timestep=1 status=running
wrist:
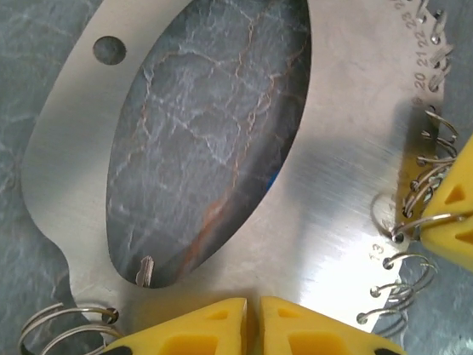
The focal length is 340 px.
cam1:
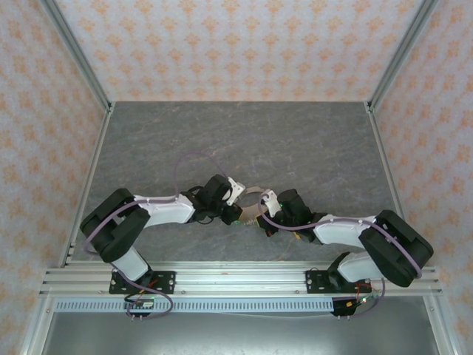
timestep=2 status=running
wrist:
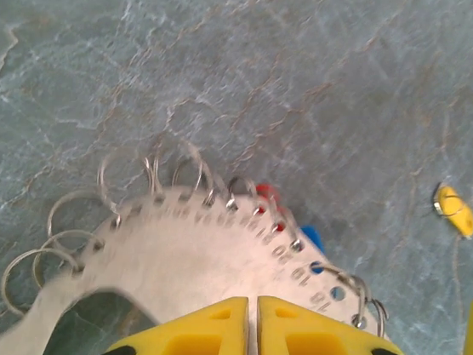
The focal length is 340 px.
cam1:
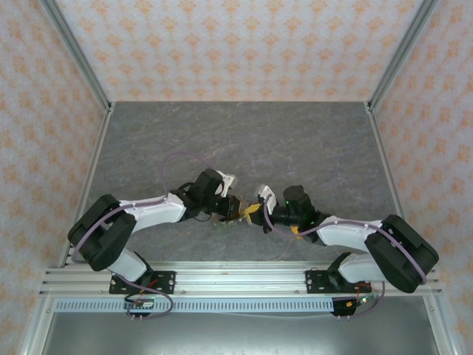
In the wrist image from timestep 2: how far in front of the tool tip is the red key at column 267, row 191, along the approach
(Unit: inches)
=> 3.0 inches
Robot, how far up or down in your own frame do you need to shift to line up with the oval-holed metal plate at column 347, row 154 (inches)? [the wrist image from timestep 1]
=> up: 1.2 inches
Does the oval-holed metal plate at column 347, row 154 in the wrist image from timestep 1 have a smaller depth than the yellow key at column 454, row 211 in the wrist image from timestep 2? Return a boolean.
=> true
